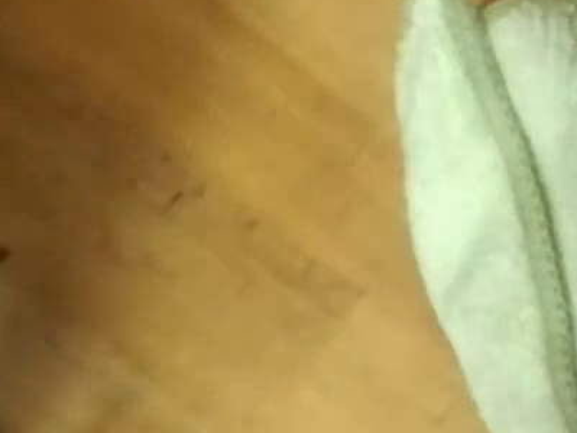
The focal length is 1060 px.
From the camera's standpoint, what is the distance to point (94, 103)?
309 millimetres

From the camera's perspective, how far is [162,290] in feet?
1.051

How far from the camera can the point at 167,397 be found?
33.5cm

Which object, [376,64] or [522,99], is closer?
[522,99]

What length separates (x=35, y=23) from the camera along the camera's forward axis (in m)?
0.310

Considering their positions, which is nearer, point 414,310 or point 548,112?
point 548,112

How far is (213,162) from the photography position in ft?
0.969

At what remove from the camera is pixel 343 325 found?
0.291 meters

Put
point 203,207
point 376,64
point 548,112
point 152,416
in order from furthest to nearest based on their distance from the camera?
point 152,416
point 203,207
point 376,64
point 548,112

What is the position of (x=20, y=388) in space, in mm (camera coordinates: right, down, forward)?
(-86, 57, 367)

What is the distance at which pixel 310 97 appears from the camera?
10.73 inches

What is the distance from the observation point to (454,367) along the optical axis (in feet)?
0.907

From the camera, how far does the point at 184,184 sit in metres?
0.303

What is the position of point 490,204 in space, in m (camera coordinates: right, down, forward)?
(0.034, -0.002, 0.176)

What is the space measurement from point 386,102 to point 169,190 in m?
0.074

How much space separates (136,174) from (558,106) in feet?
0.545

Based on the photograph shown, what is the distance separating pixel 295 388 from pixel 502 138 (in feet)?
0.497

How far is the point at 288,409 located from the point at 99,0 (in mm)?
122

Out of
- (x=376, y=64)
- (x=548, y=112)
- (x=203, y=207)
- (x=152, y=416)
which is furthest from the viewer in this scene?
(x=152, y=416)

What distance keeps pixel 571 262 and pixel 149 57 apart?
15.9 centimetres

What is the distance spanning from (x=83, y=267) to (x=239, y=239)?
59mm

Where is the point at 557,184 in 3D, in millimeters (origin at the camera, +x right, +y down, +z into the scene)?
(43, -5, 169)

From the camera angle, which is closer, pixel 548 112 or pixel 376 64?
pixel 548 112
